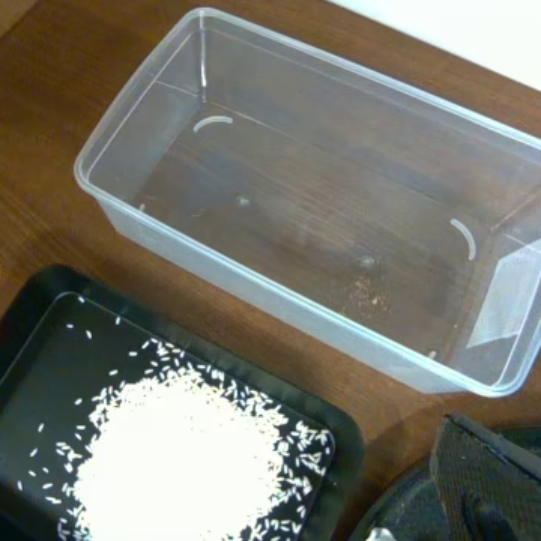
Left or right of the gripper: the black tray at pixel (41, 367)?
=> Left.
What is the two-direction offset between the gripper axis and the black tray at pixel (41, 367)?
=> Left: 12.7 centimetres, down: 16.6 centimetres.
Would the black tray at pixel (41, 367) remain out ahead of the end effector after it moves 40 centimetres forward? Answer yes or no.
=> No.
